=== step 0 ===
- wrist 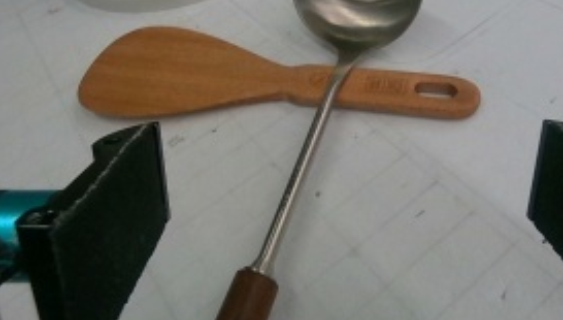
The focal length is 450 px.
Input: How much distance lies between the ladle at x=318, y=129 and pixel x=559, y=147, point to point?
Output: 124 millimetres
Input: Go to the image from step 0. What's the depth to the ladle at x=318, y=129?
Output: 204 millimetres
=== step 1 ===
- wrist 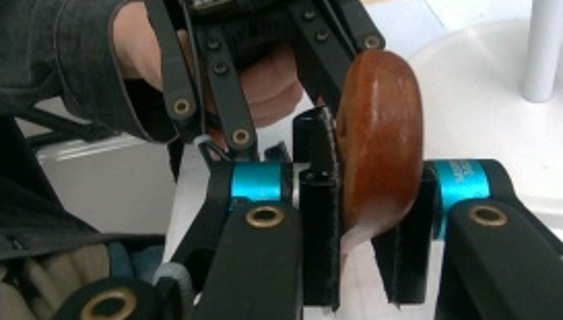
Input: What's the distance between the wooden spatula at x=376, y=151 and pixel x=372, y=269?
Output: 193 millimetres
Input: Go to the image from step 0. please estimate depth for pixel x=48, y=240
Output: 63 millimetres
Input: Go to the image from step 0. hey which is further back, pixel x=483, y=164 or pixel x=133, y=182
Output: Pixel x=483, y=164
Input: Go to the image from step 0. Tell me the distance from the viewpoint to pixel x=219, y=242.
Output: 196 millimetres
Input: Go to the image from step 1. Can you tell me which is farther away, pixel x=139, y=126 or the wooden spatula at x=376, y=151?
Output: Pixel x=139, y=126
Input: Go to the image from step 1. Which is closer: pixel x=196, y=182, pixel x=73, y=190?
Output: Pixel x=196, y=182
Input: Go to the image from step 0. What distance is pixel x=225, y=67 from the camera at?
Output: 251 millimetres
